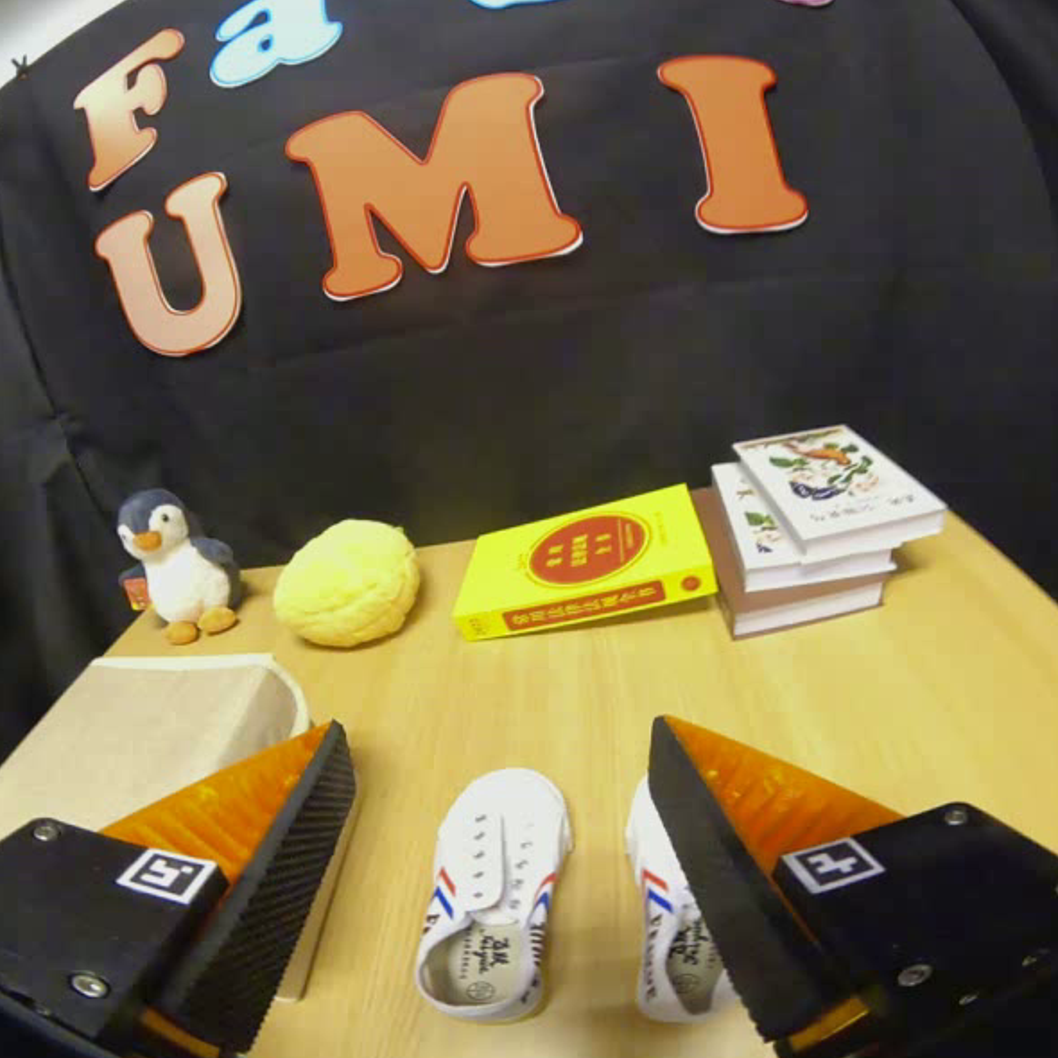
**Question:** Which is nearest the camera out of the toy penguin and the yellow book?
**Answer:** The yellow book.

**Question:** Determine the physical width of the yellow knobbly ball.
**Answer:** 0.157 metres.

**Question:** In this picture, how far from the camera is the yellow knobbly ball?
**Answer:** 0.597 metres.

